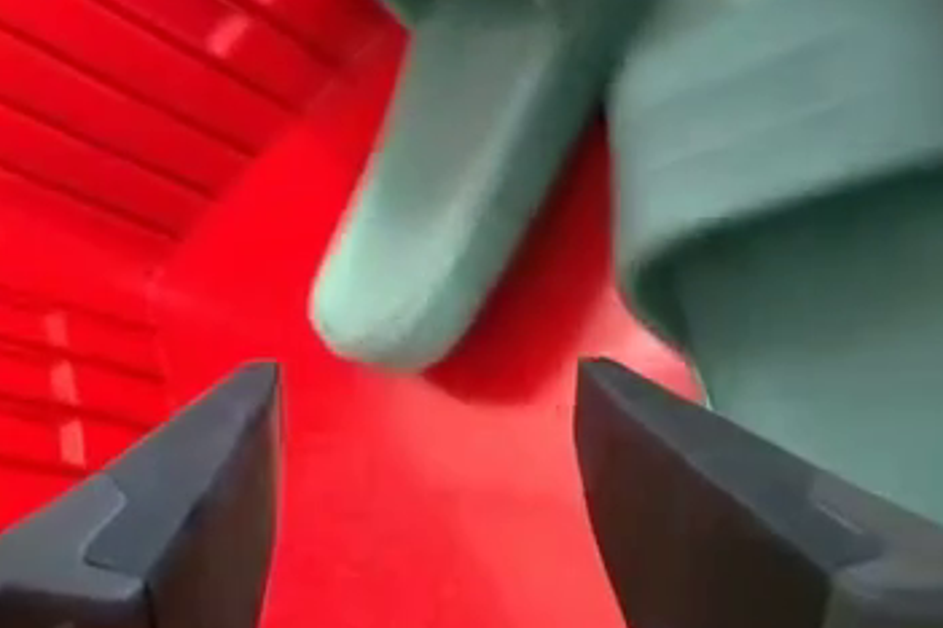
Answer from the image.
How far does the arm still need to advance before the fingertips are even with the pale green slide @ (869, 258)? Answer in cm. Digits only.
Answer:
8.6
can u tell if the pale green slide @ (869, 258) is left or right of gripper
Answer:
right
